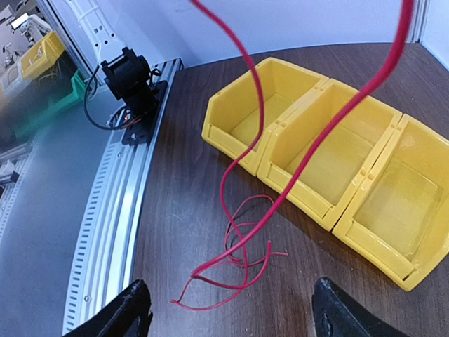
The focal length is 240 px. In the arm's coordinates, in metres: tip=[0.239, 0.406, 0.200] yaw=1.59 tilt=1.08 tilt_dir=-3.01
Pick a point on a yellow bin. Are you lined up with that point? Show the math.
Yellow bin: at (395, 221)
Spot straight below the gripper: (265, 311)
Error right in the image ~ 0.181 m
Error up in the image ~ 0.083 m
Image right, in the arm's axes = (cos(yaw), sin(yaw)) = (cos(1.59), sin(1.59)) = (-0.019, 1.000)
Image up, in the arm's axes = (-sin(yaw), cos(yaw)) = (-1.000, -0.019)
Move = error right * image right + error up * image up = 0.181 * (-0.019, 1.000) + 0.083 * (-1.000, -0.019) = (-0.086, 0.179) m
Target = tip + move = (0.239, 0.406) + (-0.086, 0.179) = (0.153, 0.585) m
Distance to move = sqrt((-0.086)**2 + 0.179**2) = 0.199 m
Lined up (within 0.02 m)? 0.199 >= 0.02, so no
